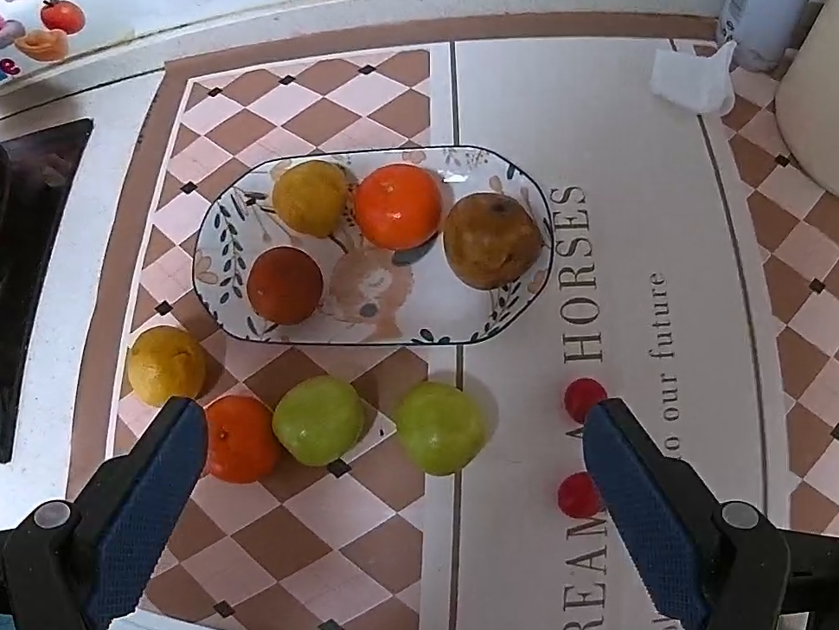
If the image were rotated 180 degrees in its own plane, which side of the lemon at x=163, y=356 would the green apple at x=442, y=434 be on, left or right?
Answer:
left
Suppose the lemon and the green apple switched positions. On which side of the green apple would the lemon then be, right or left?
Answer:
right
